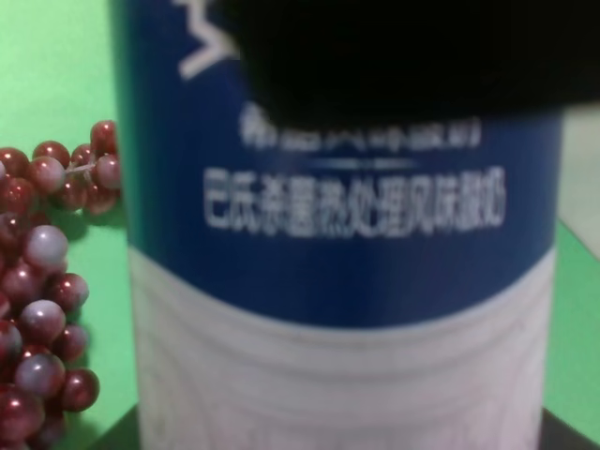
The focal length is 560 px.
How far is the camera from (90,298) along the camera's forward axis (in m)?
0.30

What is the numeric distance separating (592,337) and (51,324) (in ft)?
1.20

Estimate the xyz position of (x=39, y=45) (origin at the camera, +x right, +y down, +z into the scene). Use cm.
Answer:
(-17.1, -12.2, 37.9)

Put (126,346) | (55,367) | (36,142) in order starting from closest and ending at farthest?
(55,367), (126,346), (36,142)

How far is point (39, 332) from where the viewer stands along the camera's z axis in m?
0.24

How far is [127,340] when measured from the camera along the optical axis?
0.953ft

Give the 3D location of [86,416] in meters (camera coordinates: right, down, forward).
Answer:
(-0.098, 0.087, 0.266)

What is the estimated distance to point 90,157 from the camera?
0.31 metres

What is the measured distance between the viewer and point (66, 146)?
343 millimetres

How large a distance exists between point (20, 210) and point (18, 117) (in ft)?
0.36

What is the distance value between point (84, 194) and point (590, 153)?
0.35 metres

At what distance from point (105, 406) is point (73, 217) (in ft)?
0.35

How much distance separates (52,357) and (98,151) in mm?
127

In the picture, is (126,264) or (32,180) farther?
(126,264)

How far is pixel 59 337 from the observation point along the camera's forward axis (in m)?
0.26

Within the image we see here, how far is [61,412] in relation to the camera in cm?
23.7

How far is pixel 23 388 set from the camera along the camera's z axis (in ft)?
0.70

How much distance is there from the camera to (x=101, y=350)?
0.931ft

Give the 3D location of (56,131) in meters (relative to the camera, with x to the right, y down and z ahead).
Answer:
(-0.147, -0.059, 0.348)

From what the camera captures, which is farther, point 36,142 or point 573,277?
point 573,277

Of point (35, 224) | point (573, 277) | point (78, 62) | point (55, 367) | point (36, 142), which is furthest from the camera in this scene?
point (573, 277)

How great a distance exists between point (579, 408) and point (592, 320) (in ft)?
0.25

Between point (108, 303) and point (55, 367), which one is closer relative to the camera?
point (55, 367)
